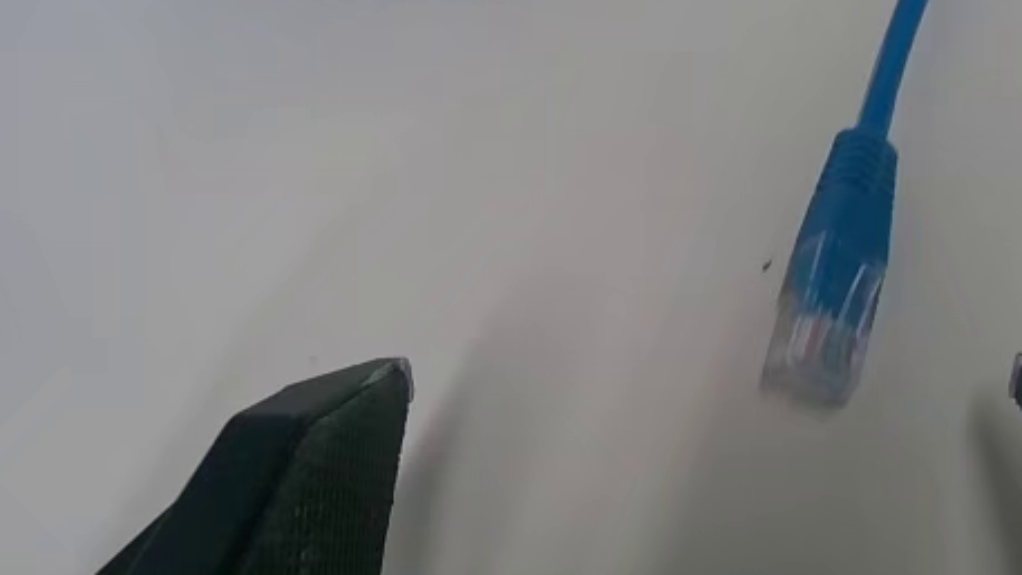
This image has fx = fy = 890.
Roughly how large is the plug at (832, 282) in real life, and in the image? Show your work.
True span ≈ 4.2 cm
Edge pixels: (802, 406), (870, 133)
Span in the image = sqrt((870 - 802)^2 + (406 - 133)^2) = 281 px
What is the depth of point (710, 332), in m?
0.129
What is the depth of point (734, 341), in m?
0.128
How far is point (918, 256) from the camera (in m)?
0.130
